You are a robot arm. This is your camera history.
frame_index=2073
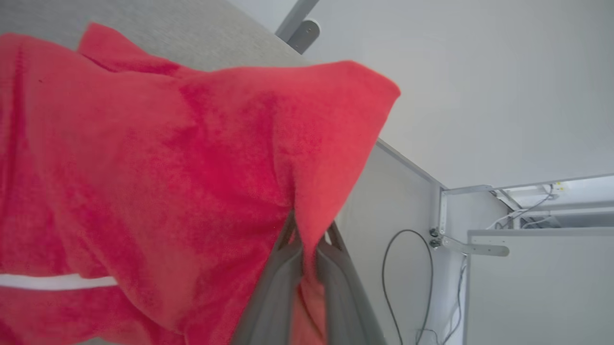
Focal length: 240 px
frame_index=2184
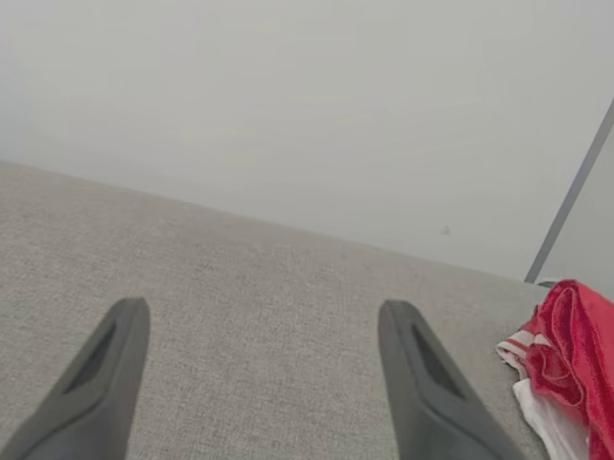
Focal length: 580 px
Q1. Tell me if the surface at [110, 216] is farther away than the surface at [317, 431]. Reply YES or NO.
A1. YES

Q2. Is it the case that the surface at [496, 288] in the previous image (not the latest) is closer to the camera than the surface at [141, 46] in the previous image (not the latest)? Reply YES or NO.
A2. NO

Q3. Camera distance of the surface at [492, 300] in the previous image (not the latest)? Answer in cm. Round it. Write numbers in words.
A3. eighty-two centimetres

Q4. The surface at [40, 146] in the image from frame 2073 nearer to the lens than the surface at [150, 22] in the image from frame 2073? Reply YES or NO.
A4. YES

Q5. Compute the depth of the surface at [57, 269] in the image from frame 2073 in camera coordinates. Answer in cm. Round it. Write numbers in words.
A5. thirteen centimetres

